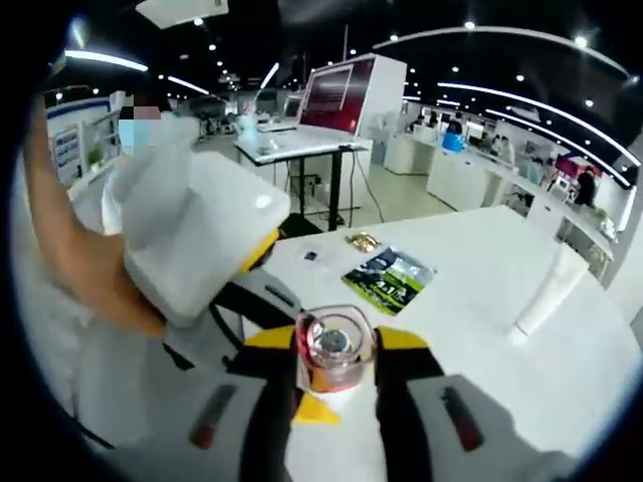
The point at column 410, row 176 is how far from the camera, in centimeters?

371.3 centimeters

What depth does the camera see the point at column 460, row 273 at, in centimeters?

38.0 centimeters

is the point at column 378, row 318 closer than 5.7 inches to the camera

No

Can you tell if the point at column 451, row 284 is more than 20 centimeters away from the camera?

Yes

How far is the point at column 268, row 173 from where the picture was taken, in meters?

1.684 meters

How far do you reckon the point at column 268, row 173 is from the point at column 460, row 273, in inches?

65.5 inches

